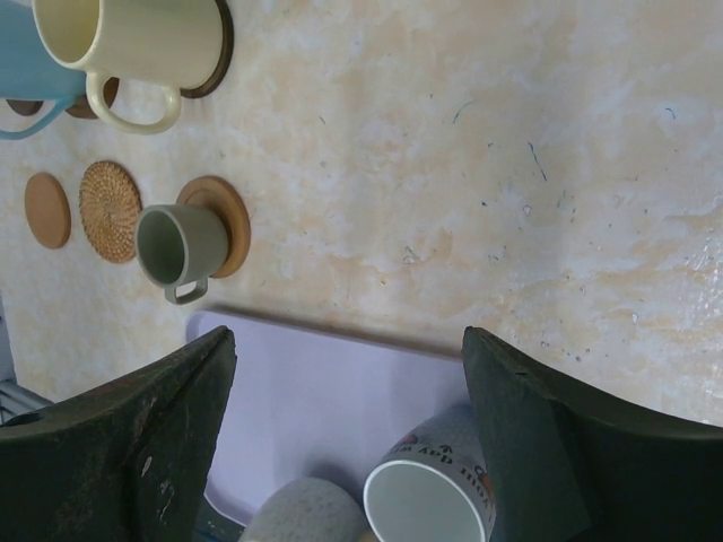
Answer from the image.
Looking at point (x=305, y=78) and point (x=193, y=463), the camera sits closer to point (x=193, y=463).
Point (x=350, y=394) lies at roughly 14 inches from the camera.
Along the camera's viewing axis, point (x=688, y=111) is 8 inches out.
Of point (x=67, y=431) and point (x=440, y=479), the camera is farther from point (x=440, y=479).
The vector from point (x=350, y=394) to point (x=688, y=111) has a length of 11 inches.
